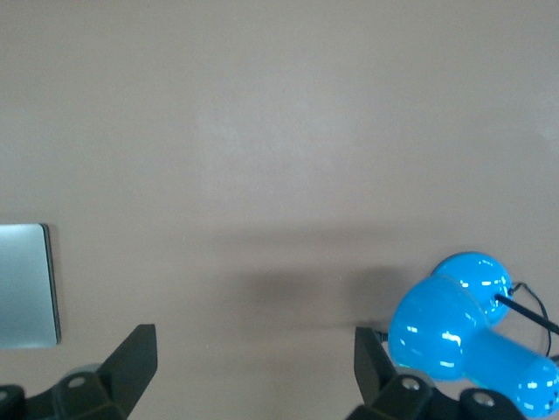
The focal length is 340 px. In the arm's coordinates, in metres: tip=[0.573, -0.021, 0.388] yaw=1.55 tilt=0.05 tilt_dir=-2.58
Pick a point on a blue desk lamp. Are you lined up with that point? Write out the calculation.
Blue desk lamp: pixel (441, 336)
Spot straight below the gripper: (279, 229)
Gap right in the picture ≈ 0.163 m
Gap up in the picture ≈ -0.077 m
Picture right, in the arm's axes = (cos(yaw), sin(yaw)) = (cos(1.55), sin(1.55)) = (0.021, 1.000)
Picture up, in the arm's axes = (-sin(yaw), cos(yaw)) = (-1.000, 0.021)
Move = gap right × picture right + gap up × picture up = 0.163 × (0.021, 1.000) + (-0.077) × (-1.000, 0.021) = (0.080, 0.161) m
Goal = tip + move = (0.573, -0.021) + (0.080, 0.161) = (0.653, 0.140) m
Distance to move = √(0.080² + 0.161²) = 0.180 m
Lined up (within 0.02 m)? 0.180 ≥ 0.02, so no
